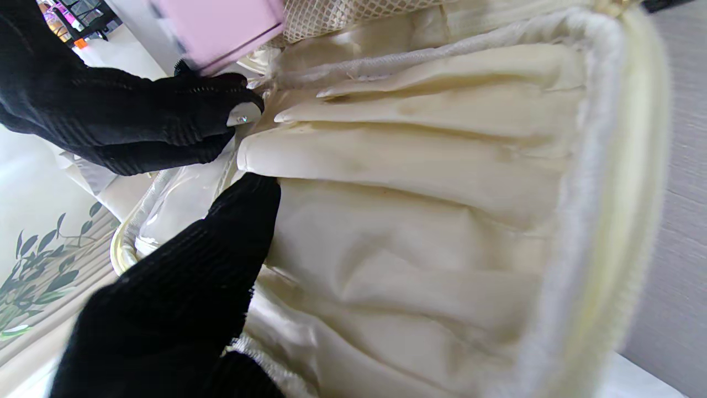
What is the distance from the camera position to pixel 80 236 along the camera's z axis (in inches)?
22.94

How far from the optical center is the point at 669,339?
0.255 metres

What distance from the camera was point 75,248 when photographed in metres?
0.564

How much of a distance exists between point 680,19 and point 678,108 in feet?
0.135

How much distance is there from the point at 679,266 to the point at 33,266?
857mm

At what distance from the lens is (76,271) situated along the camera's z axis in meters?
0.523

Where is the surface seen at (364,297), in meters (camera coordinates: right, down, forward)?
(0.005, 0.024, 0.084)

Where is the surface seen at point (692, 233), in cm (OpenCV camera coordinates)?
(20.7, 1.3, 17.6)

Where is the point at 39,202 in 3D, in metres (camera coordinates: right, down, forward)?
(-0.665, -0.020, 0.645)

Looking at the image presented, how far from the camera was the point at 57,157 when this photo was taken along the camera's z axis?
0.722 metres

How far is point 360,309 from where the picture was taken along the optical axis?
0.085 m

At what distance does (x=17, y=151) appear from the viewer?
74.6 cm

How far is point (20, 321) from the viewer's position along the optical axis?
450mm

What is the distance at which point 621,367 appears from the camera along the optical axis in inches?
12.39
